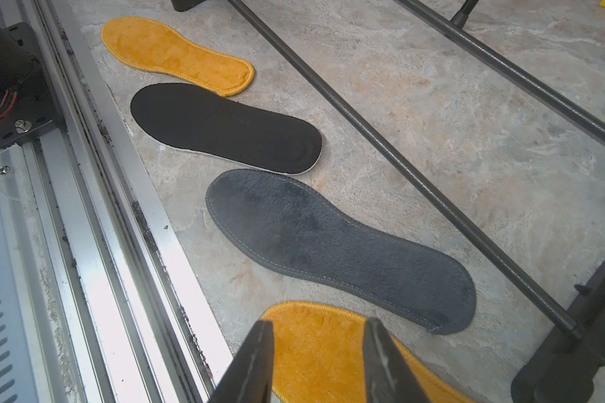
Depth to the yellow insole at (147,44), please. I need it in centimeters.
It's 39.5 cm away.
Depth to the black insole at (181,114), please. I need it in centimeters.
It's 33.6 cm away.
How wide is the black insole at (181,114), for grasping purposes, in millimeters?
Looks like 67 mm.
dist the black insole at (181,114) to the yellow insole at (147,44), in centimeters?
Around 13.7 cm, point to point.
